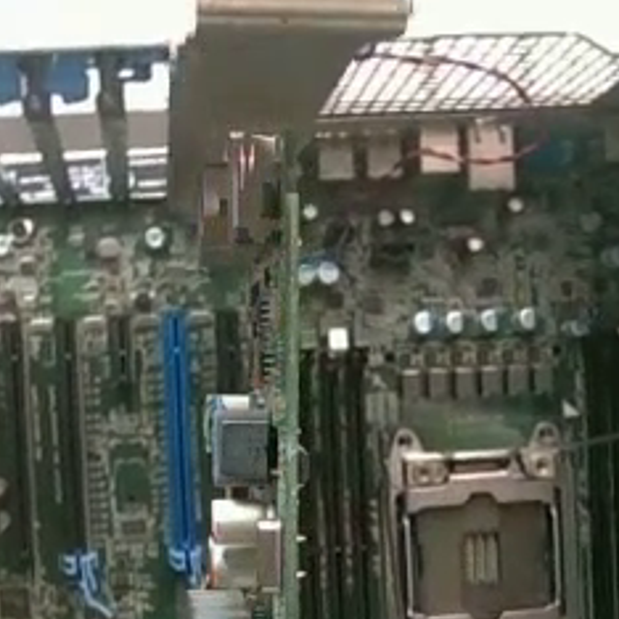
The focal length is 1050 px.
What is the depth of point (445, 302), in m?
0.405
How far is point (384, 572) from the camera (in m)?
0.406
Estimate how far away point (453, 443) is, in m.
0.407
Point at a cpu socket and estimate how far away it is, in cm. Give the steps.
Location: (482, 548)
Edges: (386, 560), (574, 551)
Size in the image = √((574 − 386)² + (560 − 551)²) = 188 px
Physical size ≈ 7.5 cm
Distance from the camera = focal length × physical size ÷ size in the image = 1050 × 7.5 ÷ 188 = 41.9 cm
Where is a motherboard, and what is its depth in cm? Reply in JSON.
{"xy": [493, 339], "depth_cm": 40.5}
